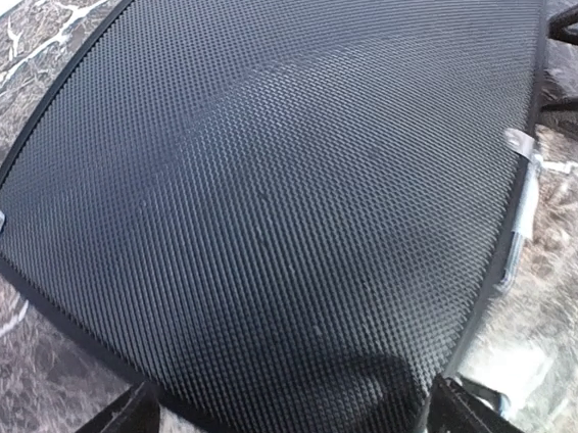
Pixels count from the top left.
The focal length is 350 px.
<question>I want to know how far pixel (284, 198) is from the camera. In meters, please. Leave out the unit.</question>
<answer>0.116</answer>
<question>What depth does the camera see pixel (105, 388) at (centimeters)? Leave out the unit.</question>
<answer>15.7</answer>
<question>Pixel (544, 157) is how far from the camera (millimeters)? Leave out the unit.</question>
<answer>186</answer>
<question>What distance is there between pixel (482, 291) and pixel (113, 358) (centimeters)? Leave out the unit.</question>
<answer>12.9</answer>
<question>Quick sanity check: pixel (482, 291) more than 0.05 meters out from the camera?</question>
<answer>Yep</answer>
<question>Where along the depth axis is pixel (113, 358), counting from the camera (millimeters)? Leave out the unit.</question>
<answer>103</answer>
